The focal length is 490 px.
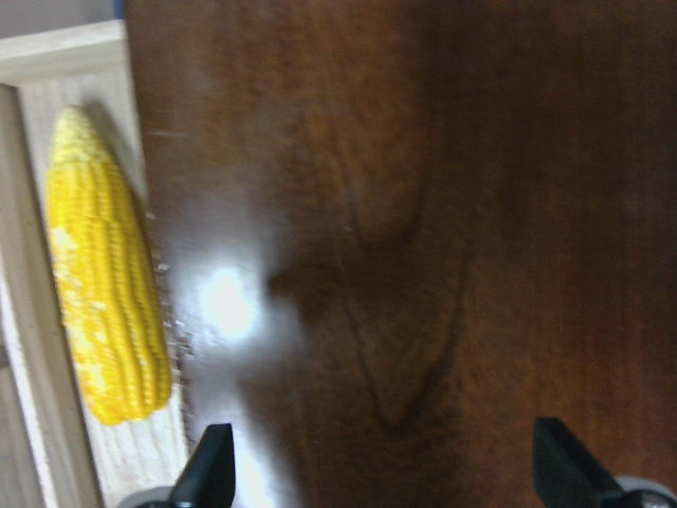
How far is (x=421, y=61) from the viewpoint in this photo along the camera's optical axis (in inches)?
7.34

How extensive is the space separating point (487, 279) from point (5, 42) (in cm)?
25.7

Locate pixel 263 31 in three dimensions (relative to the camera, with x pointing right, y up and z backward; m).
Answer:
(-0.029, 0.085, -0.185)

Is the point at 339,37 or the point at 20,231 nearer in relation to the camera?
the point at 339,37

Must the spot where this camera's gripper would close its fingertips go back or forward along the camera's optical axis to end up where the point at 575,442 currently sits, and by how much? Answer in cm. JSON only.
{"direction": "back", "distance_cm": 3.3}

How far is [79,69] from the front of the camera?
0.903 ft

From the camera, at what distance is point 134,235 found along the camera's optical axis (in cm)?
27.7

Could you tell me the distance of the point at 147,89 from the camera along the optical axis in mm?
190

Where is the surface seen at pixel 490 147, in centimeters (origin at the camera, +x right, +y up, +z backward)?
(5.8, 4.2, -19.1)

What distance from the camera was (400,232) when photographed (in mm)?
197

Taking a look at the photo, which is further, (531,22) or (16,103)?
(16,103)

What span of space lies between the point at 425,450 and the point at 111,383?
0.565 ft

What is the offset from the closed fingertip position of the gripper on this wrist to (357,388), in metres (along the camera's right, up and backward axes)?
(-0.006, 0.001, -0.047)

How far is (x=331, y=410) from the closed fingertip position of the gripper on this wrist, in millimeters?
52

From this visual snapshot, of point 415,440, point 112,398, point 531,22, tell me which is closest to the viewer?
point 531,22

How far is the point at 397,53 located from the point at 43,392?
0.28 metres

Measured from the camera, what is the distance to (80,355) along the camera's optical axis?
0.27m

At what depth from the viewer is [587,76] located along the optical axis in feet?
0.61

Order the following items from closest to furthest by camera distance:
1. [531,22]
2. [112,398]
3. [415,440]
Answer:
[531,22], [415,440], [112,398]

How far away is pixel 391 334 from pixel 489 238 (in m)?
0.06

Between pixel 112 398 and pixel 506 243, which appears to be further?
pixel 112 398

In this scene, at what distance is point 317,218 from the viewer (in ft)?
0.64

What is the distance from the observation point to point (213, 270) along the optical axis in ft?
0.66

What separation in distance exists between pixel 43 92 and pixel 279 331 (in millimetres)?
217

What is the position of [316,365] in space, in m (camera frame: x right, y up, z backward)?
(-0.010, -0.046, -0.206)

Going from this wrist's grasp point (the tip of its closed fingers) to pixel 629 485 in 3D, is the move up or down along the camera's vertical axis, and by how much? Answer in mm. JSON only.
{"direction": "down", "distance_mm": 40}

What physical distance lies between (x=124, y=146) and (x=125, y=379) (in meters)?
0.14
